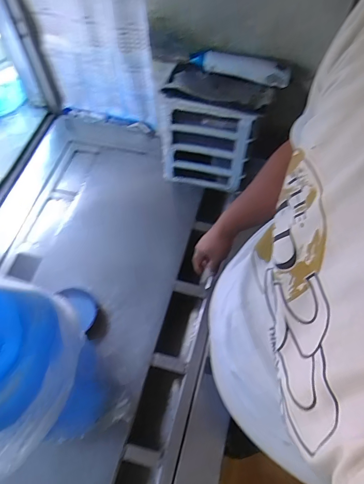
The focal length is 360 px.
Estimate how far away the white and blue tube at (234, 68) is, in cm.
81.0
